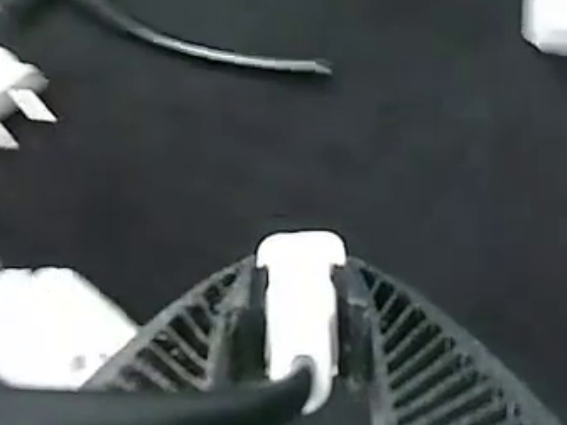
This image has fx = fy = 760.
Could you estimate how far point (139, 405) is from the camera? [cm] Number only.
8.5
Point (139, 405) is how far from point (378, 21)? [cm] Number only.
18.7
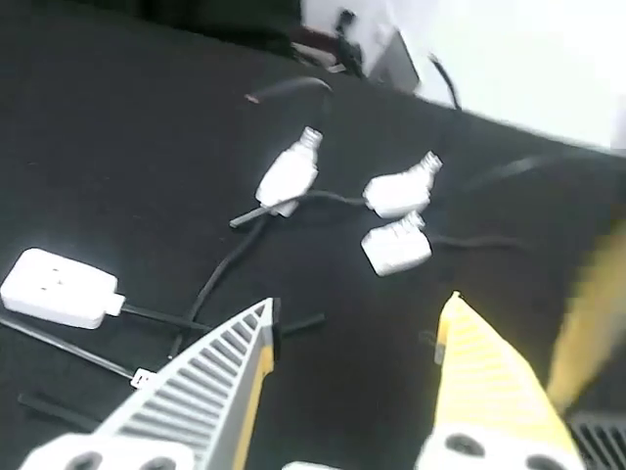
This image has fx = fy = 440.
Could you estimate how far point (504, 282) is from the camera? [cm] Number only.
40.3
Point (504, 282) is how far from point (269, 210)? [cm] Number only.
22.7
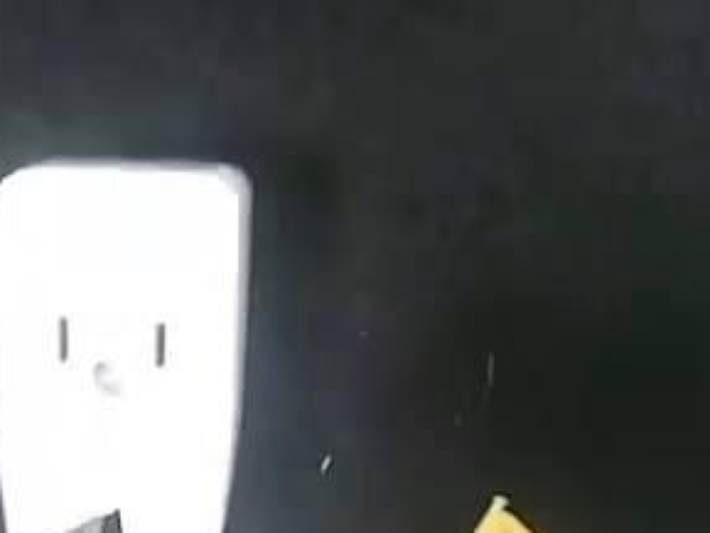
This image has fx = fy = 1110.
Could you estimate how far point (576, 453) is from the camera? [cm] Number only.
16.0
Point (116, 460) is how far from point (148, 65)? [cm] Number only.
5.3
